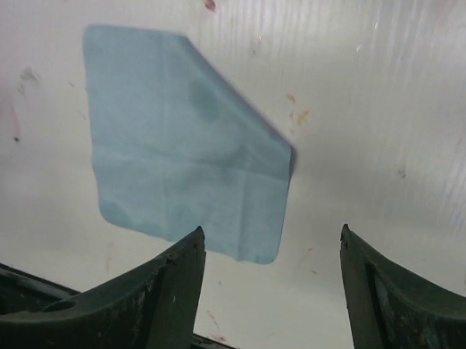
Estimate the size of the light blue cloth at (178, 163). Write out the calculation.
Physical span ≈ 12.7 cm
Endpoints: (167, 239), (195, 48)
Span in pixels = √((195 − 167)² + (239 − 48)²) = 193 px
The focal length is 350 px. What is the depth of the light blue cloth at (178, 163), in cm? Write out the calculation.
Depth = focal length × physical span ÷ span in pixels = 350 × 12.7 ÷ 193 = 23.0 cm
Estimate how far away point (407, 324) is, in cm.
6.6
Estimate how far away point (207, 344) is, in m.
0.272
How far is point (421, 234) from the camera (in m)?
0.194
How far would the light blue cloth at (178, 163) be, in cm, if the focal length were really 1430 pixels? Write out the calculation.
Depth = focal length × physical span ÷ span in pixels = 1430 × 12.7 ÷ 193 = 94.1 cm
